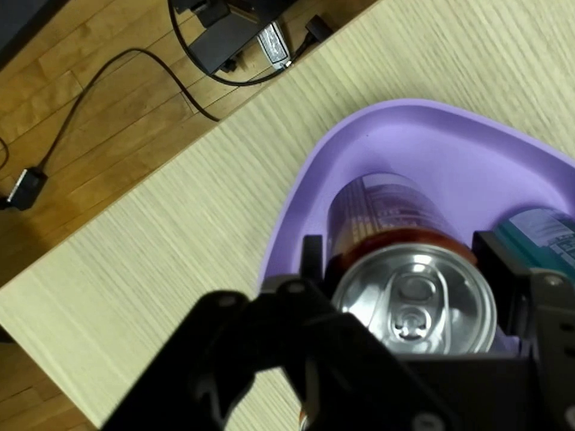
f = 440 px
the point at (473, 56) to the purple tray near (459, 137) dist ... 4 cm
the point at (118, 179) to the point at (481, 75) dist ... 103 cm
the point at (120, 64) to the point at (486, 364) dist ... 111 cm
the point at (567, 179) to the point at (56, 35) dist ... 115 cm
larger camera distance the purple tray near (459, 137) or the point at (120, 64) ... The point at (120, 64)
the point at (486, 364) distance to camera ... 9 cm
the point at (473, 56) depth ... 23 cm
